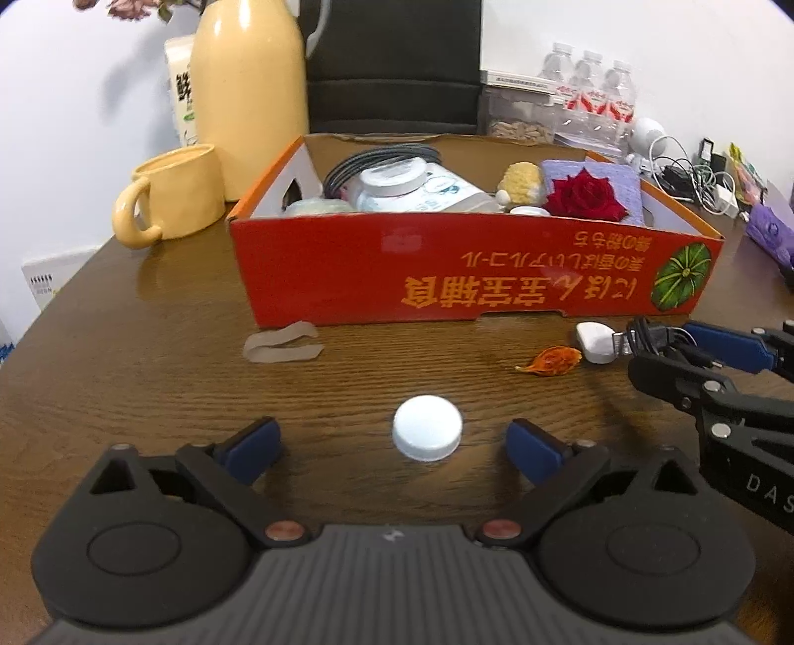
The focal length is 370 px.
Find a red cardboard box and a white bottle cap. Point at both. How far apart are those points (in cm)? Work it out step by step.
Red cardboard box: pixel (357, 267), depth ≈ 18.7 cm
White bottle cap: pixel (428, 426), depth ≈ 15.2 cm
Offset across the image ≈ 8.0 cm
Depth offset = 18.7 - 15.2 = 3.5 cm
Total distance = √(offset across the image² + depth offset²) = √(8.0² + 3.5²) = 8.7 cm
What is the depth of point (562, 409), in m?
0.168
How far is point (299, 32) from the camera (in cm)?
31.4
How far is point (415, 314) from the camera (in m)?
0.211
